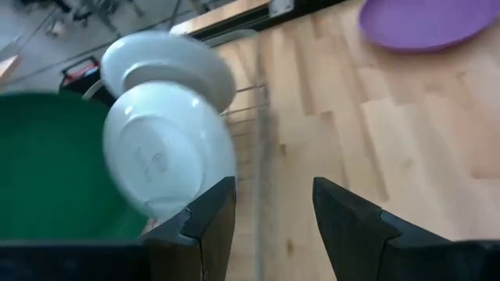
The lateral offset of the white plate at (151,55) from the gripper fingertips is six inches to the left.
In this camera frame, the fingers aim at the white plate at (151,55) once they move up.
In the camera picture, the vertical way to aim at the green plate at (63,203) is down.
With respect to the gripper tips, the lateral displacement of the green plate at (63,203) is eleven inches to the left.
